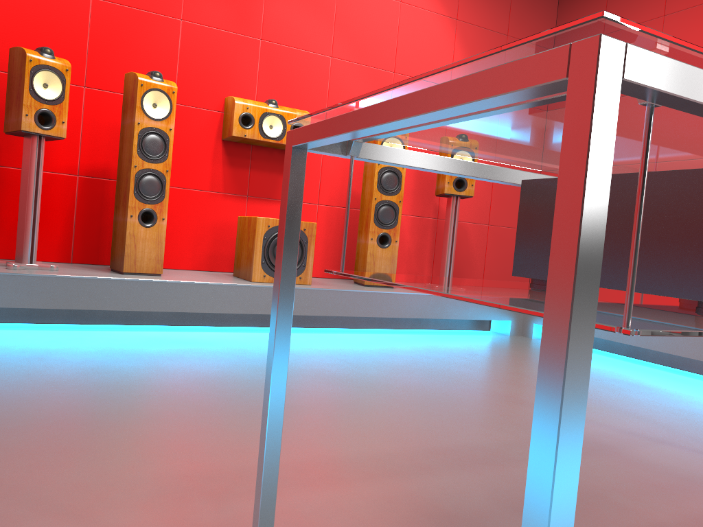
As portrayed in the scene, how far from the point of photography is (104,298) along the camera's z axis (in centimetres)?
282

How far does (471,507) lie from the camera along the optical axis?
126 cm

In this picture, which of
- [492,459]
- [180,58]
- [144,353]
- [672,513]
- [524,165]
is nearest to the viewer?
[524,165]

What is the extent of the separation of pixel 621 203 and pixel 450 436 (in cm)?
113

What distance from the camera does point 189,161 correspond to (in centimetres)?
373

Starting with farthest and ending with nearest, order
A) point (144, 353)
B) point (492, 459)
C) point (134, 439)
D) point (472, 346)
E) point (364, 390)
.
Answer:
point (472, 346), point (144, 353), point (364, 390), point (492, 459), point (134, 439)

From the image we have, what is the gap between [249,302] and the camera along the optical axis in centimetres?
315

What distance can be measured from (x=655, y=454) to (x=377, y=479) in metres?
0.89

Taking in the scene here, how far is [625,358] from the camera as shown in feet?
11.4

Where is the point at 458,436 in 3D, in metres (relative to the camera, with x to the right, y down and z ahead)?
(0.30, 0.49, 1.73)

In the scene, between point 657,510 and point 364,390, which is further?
point 364,390

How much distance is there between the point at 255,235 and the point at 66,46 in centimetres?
149

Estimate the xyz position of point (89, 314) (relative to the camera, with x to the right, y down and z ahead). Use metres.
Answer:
(-1.28, 0.25, 2.98)

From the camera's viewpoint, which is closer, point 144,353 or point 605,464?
point 605,464

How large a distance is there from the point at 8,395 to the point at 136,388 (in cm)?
36

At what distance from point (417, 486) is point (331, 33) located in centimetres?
344

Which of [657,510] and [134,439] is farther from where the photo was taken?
[134,439]

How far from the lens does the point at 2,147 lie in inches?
129

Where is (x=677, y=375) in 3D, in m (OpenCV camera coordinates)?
(1.64, 0.57, 3.07)

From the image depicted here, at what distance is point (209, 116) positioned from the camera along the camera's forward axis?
12.4ft

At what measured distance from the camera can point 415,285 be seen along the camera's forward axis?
719 millimetres

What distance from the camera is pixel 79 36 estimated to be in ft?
11.1

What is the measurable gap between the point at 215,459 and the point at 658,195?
1.09 m
